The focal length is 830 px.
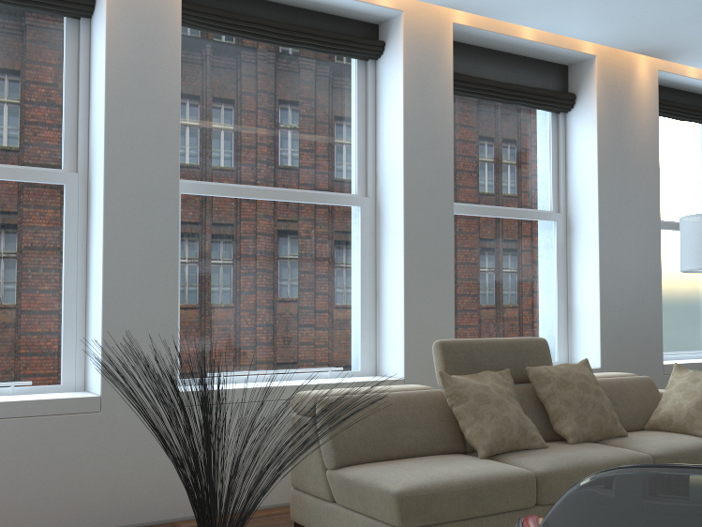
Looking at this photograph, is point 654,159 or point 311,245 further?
point 654,159

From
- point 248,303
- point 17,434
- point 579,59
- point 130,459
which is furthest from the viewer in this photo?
point 579,59

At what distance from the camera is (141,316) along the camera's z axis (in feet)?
14.2

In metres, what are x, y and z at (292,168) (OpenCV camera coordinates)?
(-0.36, -0.60, 5.25)

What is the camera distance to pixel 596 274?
6.10 meters

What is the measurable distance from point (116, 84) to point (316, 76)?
1.45 metres

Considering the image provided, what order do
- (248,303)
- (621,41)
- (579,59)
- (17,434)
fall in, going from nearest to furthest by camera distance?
(17,434), (248,303), (621,41), (579,59)

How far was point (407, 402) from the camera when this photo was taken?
163 inches

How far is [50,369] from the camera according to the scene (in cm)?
442

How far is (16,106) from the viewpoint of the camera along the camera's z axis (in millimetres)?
4442

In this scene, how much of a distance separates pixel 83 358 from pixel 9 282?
548 mm

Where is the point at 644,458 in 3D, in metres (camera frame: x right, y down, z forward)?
(1.47, 0.98, 4.11)

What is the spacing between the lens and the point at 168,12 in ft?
14.8

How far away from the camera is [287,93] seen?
5256 millimetres

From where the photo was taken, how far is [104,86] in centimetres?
432

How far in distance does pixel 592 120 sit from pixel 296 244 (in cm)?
255

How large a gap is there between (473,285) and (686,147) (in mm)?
2739

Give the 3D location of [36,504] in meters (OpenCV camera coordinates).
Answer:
(-1.51, 1.16, 4.04)

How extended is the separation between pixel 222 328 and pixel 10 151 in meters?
1.50

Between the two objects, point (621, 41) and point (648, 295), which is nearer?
point (621, 41)

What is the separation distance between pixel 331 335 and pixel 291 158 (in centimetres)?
114

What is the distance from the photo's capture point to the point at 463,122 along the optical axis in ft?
19.6

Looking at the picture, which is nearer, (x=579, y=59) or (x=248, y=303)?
(x=248, y=303)
